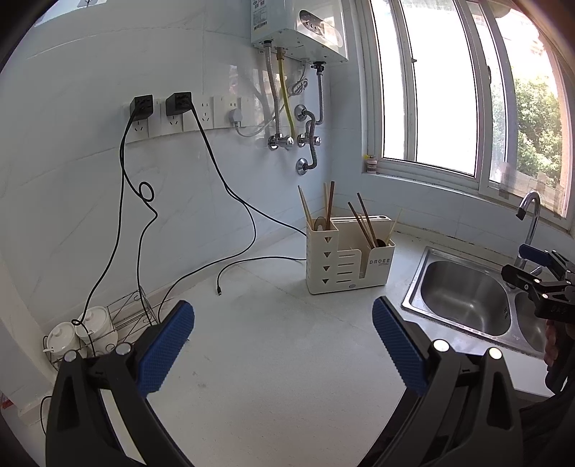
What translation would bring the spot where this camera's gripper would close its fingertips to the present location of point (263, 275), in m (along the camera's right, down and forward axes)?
(-0.058, 0.062, 0.486)

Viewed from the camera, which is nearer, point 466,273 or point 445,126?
point 466,273

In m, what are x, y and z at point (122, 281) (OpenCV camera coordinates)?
(-0.390, 0.097, 0.419)

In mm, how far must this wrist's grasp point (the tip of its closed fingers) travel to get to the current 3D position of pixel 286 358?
300

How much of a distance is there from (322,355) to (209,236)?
420 mm

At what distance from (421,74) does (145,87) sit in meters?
0.999

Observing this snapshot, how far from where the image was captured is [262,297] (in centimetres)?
52.8

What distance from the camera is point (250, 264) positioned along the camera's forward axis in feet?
2.205

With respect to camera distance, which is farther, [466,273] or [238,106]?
[466,273]

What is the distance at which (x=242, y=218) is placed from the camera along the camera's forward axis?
2.181 feet

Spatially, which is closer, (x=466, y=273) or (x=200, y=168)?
(x=200, y=168)

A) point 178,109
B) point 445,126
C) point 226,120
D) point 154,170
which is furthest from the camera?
point 445,126

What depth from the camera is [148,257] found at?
465 millimetres

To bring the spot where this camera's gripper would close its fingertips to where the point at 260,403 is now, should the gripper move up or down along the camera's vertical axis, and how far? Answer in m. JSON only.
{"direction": "down", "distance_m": 0.227}

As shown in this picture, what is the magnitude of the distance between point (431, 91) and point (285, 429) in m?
1.160

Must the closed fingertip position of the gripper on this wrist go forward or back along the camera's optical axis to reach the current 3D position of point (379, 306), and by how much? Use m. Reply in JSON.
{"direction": "back", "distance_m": 0.027}

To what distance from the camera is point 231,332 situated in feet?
1.410

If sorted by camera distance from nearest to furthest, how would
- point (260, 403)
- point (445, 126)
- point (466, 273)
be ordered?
point (260, 403), point (466, 273), point (445, 126)

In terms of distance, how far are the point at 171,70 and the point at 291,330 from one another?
65.0 centimetres

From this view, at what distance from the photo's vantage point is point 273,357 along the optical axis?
373 mm

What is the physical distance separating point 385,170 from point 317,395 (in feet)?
2.871

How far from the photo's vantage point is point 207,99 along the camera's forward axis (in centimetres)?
44.4

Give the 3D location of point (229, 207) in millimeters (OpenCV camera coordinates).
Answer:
(-157, -97, 612)

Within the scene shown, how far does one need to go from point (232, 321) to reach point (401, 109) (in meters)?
0.992

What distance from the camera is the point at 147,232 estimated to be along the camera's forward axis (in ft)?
1.468

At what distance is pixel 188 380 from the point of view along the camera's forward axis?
0.315 metres

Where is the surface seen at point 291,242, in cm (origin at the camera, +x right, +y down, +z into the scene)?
(2.6, 0.5, 78.9)
